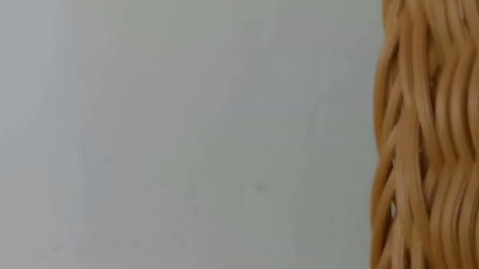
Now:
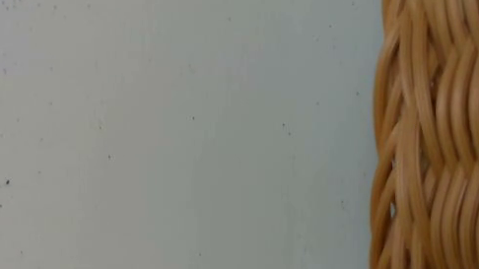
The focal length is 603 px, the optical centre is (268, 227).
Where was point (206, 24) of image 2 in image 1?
[299, 225]
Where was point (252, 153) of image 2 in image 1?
out of view
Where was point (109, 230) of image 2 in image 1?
out of view
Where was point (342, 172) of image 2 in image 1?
out of view
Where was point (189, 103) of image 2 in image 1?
out of view
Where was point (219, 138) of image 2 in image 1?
out of view
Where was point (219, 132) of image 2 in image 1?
out of view
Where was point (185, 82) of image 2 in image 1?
out of view
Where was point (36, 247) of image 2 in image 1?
out of view
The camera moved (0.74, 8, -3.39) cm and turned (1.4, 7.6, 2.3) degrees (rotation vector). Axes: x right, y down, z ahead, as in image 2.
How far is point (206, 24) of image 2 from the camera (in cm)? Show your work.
Match in image 1: (299, 225)
Lens distortion: small
Without the rotation = (299, 225) rotated by (-1.4, -7.6, -2.3) degrees = (219, 240)
Disparity in y = 240 - 24 = 216 px
Pixels from centre = 240 - 227 = 13 px
Depth = (focal length × move down - pixels from centre × move ahead) / disparity = (603 × 8 - 13 × (-3.39)) / 216 = (4824 - (-44.07)) / 216 = 4868.07 / 216 = 22.5 cm
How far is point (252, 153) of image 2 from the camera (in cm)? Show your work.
Match in image 1: out of view, so can't triangulate
Depth by eye ≈ 23.9 cm
